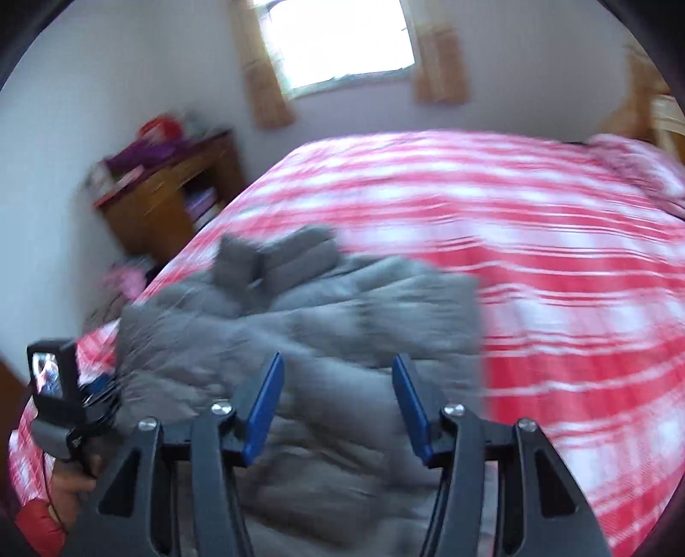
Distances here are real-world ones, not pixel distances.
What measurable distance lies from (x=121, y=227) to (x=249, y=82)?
141.3cm

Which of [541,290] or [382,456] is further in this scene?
[541,290]

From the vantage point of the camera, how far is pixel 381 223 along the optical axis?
0.419 metres

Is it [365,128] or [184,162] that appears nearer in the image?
[184,162]

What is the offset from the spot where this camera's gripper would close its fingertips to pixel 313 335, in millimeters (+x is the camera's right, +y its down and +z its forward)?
(-20, 4, 110)

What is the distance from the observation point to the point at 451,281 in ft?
0.710

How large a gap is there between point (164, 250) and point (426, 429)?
1677 mm

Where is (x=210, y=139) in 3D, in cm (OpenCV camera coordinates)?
(-94.5, -117.8, 160.5)

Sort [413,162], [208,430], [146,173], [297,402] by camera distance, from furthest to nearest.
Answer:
[146,173], [413,162], [297,402], [208,430]

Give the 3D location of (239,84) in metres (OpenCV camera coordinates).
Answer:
(-0.759, -1.687, 1.524)

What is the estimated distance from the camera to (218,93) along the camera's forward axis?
1578 millimetres

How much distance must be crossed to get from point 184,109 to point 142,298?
231.3 centimetres

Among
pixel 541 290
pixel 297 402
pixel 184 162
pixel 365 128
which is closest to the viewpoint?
pixel 297 402

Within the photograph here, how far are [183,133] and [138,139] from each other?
15.83 inches

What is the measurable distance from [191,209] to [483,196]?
1.771 meters

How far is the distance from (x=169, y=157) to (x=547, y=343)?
1.888 m

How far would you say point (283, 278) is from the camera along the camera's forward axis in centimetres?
31.5

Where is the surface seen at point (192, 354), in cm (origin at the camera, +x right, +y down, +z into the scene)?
(-15.8, 7.0, 25.7)

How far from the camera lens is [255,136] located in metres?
1.863

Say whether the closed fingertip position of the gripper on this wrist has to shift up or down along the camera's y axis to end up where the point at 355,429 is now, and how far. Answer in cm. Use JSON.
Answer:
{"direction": "down", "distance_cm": 5.7}

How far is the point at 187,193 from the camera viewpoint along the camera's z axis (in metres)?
1.667

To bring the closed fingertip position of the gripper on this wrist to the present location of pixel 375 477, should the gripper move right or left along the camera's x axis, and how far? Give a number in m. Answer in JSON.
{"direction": "right", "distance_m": 0.027}

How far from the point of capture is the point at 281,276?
31.6cm

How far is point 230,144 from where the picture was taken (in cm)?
185.1

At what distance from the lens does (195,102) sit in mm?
1628

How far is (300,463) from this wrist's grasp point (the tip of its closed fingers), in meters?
0.094

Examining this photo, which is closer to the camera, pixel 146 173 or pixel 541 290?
pixel 541 290
